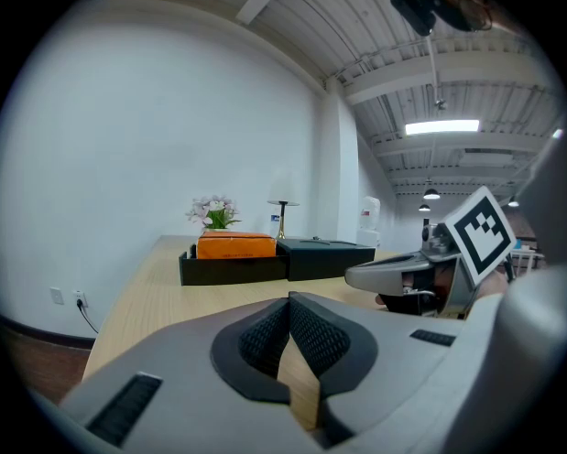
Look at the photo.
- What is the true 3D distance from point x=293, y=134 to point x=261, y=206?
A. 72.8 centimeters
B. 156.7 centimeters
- A.
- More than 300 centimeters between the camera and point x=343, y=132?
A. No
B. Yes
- A.
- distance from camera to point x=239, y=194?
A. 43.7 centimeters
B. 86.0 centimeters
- B.
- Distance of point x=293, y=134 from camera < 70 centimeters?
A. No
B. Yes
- A.
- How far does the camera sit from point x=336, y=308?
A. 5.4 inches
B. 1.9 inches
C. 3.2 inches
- C.
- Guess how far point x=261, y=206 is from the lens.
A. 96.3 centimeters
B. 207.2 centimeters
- A.
